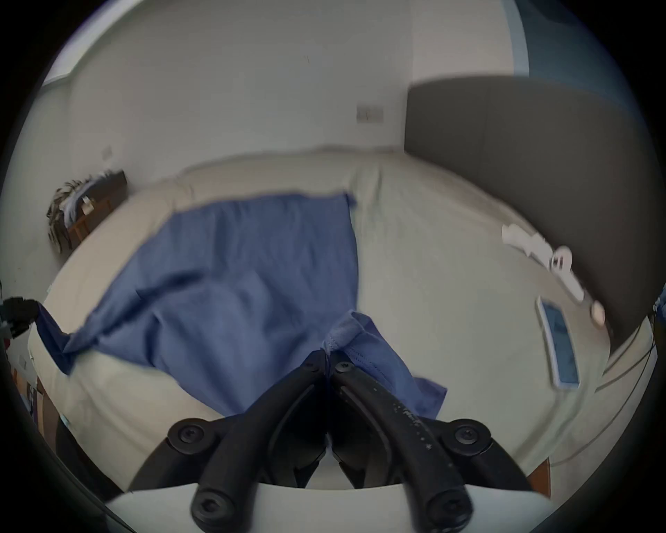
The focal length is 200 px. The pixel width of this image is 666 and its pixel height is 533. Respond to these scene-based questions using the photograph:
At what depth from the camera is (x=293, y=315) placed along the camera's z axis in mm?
216

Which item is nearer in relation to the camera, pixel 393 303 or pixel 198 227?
pixel 393 303

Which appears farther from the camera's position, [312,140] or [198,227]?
[312,140]

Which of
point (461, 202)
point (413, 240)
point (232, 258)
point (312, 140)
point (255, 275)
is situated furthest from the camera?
point (312, 140)

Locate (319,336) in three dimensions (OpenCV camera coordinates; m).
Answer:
(-0.014, 0.072, 0.196)

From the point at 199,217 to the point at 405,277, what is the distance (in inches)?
19.46

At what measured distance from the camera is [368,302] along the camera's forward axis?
9.01 inches

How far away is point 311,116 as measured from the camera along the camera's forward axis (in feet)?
3.280

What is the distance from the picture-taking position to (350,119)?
3.394 ft

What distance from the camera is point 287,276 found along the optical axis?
0.864 ft

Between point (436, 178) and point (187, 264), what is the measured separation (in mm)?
812

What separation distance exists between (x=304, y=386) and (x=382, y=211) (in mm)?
396

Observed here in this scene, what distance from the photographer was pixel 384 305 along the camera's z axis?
0.734 ft

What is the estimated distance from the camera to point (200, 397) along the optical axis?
0.424ft

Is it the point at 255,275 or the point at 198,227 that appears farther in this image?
the point at 198,227

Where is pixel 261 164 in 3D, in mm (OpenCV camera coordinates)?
(-346, -495, 829)

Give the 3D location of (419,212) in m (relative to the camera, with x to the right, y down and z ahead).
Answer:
(0.195, -0.123, 0.407)

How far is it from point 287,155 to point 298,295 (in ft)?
3.332

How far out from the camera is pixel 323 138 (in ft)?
3.642

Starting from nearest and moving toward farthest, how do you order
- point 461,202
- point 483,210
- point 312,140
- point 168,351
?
1. point 168,351
2. point 483,210
3. point 461,202
4. point 312,140

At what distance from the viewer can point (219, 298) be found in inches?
8.77

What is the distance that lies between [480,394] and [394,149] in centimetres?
144.7

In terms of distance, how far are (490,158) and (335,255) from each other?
68.2 centimetres
